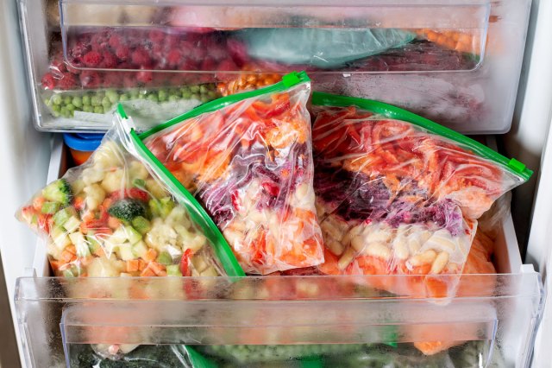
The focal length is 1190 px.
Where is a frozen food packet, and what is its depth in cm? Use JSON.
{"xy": [125, 222], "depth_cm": 101.1}
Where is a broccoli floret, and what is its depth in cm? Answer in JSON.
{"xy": [128, 209], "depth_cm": 101.2}
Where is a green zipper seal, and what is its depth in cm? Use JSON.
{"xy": [424, 124], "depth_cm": 109.3}
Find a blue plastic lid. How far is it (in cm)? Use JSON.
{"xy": [83, 141], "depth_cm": 113.4}
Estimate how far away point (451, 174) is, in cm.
106.5
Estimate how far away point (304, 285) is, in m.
1.01
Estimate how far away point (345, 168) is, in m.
1.08
